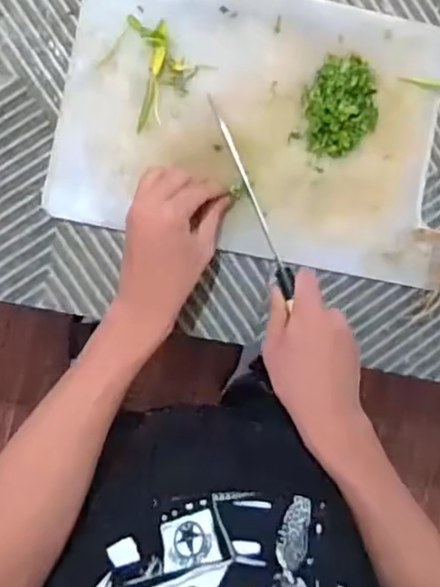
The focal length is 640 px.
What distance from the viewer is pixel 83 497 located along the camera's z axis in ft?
1.63

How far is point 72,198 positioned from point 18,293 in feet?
0.32

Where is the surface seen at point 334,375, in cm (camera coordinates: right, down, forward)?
(9.4, 6.6, 53.0)

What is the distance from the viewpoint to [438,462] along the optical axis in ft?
5.26

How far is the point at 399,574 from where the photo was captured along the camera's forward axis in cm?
46.8

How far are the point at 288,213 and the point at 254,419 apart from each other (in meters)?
0.19

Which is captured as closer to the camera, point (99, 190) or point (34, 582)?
point (34, 582)

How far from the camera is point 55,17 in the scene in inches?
22.69

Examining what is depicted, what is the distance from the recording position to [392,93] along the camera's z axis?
59.1 centimetres

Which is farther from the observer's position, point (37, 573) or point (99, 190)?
point (99, 190)

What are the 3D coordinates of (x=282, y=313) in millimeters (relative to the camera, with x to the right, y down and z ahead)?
(54, 17, 555)

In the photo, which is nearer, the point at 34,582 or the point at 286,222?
the point at 34,582

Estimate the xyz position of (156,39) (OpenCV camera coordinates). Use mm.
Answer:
(-58, -232, 576)

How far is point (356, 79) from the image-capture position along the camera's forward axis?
580mm

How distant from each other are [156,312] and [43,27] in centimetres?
28.3

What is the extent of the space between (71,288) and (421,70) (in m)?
0.38

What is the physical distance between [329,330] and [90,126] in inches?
10.90

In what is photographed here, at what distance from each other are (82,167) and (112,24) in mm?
132

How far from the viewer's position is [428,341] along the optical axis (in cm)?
61.4

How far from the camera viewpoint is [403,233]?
59.2cm

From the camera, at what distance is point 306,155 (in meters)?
0.60
